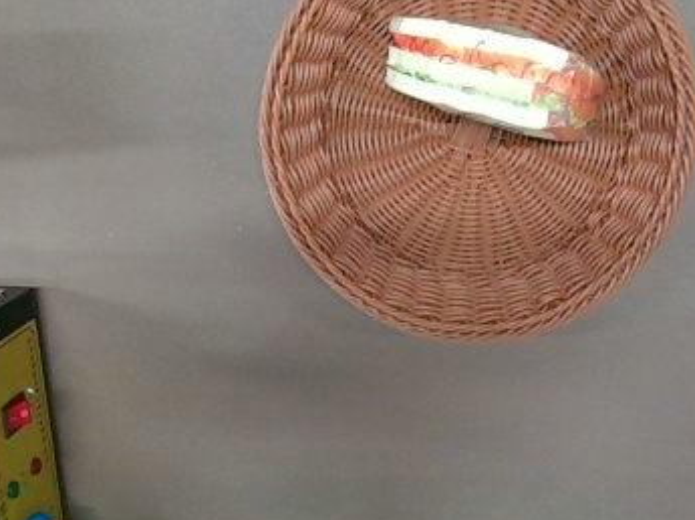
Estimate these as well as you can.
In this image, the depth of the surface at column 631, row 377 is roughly 0.611 metres.
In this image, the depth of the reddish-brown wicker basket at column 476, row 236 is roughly 0.581 metres.
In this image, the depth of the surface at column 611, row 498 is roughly 0.640 metres.
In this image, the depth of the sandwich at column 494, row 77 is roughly 0.459 metres.
